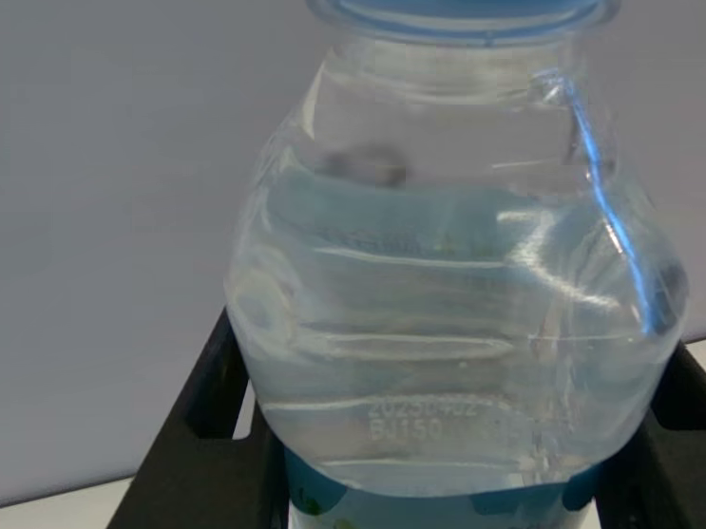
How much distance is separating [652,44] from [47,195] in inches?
10.02

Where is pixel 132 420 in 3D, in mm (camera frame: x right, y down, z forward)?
(-119, 85, 337)

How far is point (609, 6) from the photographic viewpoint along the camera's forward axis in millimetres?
238

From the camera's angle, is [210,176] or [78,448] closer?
[210,176]

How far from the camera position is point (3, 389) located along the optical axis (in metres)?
0.310

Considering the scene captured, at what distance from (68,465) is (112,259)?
149 millimetres

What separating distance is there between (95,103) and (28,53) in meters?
0.026

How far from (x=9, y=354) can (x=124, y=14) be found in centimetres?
17.4

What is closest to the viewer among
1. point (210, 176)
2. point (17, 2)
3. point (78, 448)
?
point (17, 2)

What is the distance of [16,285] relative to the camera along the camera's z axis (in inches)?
10.77

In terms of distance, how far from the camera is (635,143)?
0.278 meters

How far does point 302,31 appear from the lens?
9.02 inches

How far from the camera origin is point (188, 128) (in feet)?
0.796

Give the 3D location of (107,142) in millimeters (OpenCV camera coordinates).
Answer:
(-94, -47, 241)

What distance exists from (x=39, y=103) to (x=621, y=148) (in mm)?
244

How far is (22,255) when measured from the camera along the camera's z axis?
265 millimetres

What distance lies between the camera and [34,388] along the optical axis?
0.312 metres

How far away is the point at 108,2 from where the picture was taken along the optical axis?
0.694 feet

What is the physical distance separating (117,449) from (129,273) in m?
0.127

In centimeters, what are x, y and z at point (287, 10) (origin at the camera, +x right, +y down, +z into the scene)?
(-2.3, -9.1, 22.1)

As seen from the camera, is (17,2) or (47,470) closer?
(17,2)

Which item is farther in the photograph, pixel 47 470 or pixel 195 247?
pixel 47 470

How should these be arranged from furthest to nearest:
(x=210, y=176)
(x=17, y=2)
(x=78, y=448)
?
(x=78, y=448)
(x=210, y=176)
(x=17, y=2)
